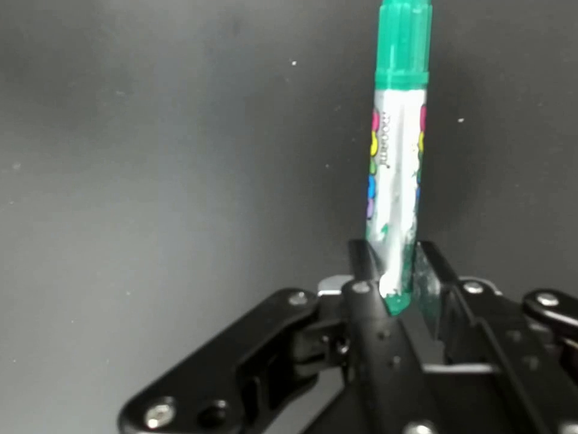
closest between the marker @ (400, 139) and the point at (568, 393):
the point at (568, 393)
the point at (124, 164) distance from the marker @ (400, 139):
0.108 m
the point at (120, 172) camera range:
0.182 m
the point at (124, 164) distance from lens:
0.181 m
camera depth of the point at (60, 372):
0.216 m
the point at (306, 333) camera distance:
0.116 m
the point at (20, 375) camera range:
0.217 m
the point at (179, 204) ↔ the point at (120, 172) distance:
0.026 m
